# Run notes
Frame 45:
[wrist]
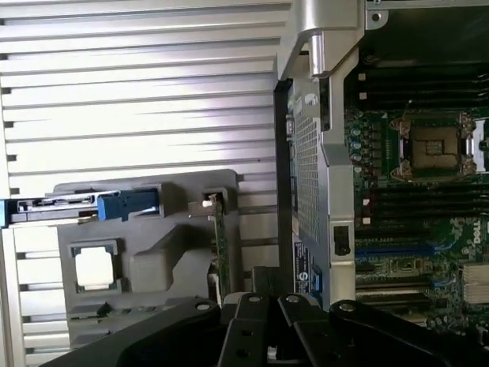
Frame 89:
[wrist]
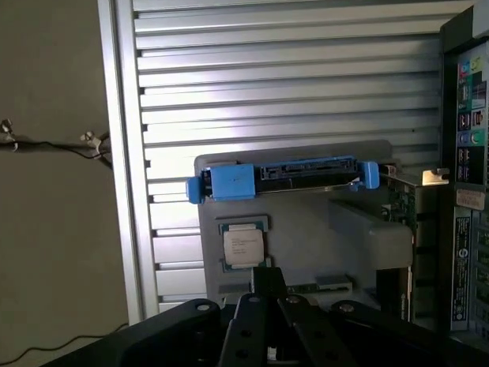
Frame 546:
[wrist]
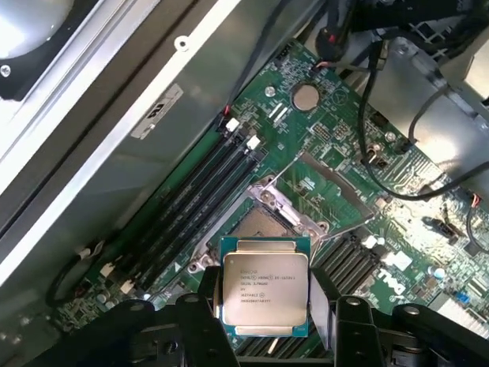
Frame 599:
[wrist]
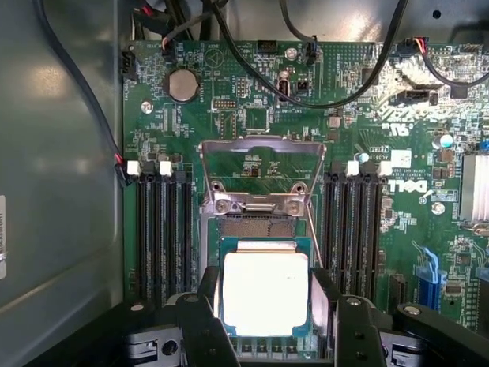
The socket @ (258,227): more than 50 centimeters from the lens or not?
Nope
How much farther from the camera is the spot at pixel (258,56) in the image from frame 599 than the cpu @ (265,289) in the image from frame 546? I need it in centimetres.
6.7
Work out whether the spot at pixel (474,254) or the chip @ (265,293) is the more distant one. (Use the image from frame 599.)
spot at pixel (474,254)
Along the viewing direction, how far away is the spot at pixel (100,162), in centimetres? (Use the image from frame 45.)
37.2
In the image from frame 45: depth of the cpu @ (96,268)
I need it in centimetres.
35.3
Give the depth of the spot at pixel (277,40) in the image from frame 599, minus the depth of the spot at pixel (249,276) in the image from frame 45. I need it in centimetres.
-17.4
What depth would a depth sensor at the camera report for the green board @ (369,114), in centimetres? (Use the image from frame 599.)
20.5
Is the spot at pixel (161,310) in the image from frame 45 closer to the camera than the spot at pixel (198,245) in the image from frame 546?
Nope
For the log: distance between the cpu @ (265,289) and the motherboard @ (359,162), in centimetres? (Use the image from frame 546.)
15.0
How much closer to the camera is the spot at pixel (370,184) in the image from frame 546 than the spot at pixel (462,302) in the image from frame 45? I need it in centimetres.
11.2
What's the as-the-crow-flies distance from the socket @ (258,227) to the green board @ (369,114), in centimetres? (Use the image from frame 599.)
10.4
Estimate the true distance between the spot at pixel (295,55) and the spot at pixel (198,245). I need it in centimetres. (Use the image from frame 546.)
17.0
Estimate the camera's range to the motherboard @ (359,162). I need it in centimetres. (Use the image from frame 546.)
24.7
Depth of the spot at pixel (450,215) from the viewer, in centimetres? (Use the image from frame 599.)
20.8
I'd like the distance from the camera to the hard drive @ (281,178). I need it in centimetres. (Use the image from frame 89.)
19.4
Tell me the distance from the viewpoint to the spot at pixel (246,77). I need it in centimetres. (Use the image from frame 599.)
20.5
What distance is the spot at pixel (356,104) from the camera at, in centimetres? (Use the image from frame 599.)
20.5
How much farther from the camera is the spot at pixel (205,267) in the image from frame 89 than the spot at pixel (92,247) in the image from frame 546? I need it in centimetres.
12.2
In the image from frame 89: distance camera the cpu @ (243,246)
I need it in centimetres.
33.4
